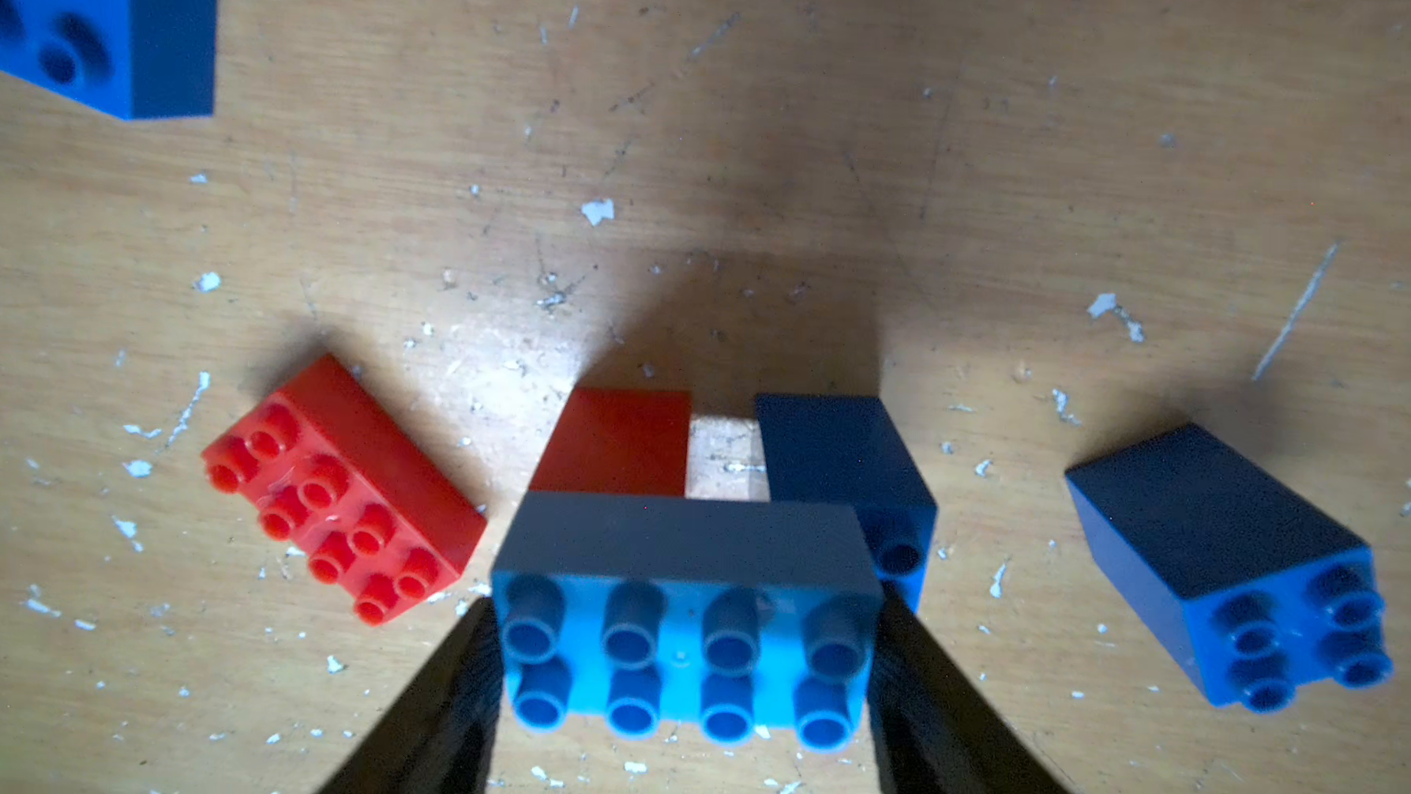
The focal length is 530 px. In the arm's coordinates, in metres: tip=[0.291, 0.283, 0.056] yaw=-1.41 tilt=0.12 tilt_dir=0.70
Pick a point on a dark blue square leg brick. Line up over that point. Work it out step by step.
Dark blue square leg brick: pixel (84, 8)
Spot straight below the gripper: (666, 622)
Gap right in the image ≈ -0.109 m
Gap up in the image ≈ 0.096 m
Image right, in the arm's axes = (cos(yaw), sin(yaw)) = (cos(-1.41), sin(-1.41)) = (0.160, -0.987)
Image up, in the arm's axes = (-sin(yaw), cos(yaw)) = (0.987, 0.160)
Move = gap right * image right + gap up * image up = -0.109 * (0.160, -0.987) + 0.096 * (0.987, 0.160) = (0.077, 0.123) m
Target = tip + move = (0.291, 0.283) + (0.077, 0.123) = (0.368, 0.406) m
Length of the move = sqrt(0.077^2 + 0.123^2) = 0.145 m
Lined up before the move (within 0.02 m)? 0.145 >= 0.02, so no
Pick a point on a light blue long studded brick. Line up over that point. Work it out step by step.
Light blue long studded brick: pixel (673, 610)
Spot straight below the gripper: (666, 622)
Gap right in the image ≈ 0.002 m
Gap up in the image ≈ 0.017 m
Image right, in the arm's axes = (cos(yaw), sin(yaw)) = (cos(-1.41), sin(-1.41)) = (0.160, -0.987)
Image up, in the arm's axes = (-sin(yaw), cos(yaw)) = (0.987, 0.160)
Move = gap right * image right + gap up * image up = 0.002 * (0.160, -0.987) + 0.017 * (0.987, 0.160) = (0.017, 0.001) m
Target = tip + move = (0.291, 0.283) + (0.017, 0.001) = (0.308, 0.284) m
Length of the move = sqrt(0.017^2 + 0.001^2) = 0.017 m
Lined up before the move (within 0.02 m)? 0.017 < 0.02, so yes
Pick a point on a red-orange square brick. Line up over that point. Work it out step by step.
Red-orange square brick: pixel (347, 491)
Spot straight below the gripper: (666, 622)
Gap right in the image ≈ -0.083 m
Gap up in the image ≈ -0.004 m
Image right, in the arm's axes = (cos(yaw), sin(yaw)) = (cos(-1.41), sin(-1.41)) = (0.160, -0.987)
Image up, in the arm's axes = (-sin(yaw), cos(yaw)) = (0.987, 0.160)
Move = gap right * image right + gap up * image up = -0.083 * (0.160, -0.987) + (-0.004) * (0.987, 0.160) = (-0.017, 0.081) m
Target = tip + move = (0.291, 0.283) + (-0.017, 0.081) = (0.274, 0.364) m
Length of the move = sqrt((-0.017)^2 + 0.081^2) = 0.083 m
Lined up before the move (within 0.02 m)? 0.083 >= 0.02, so no
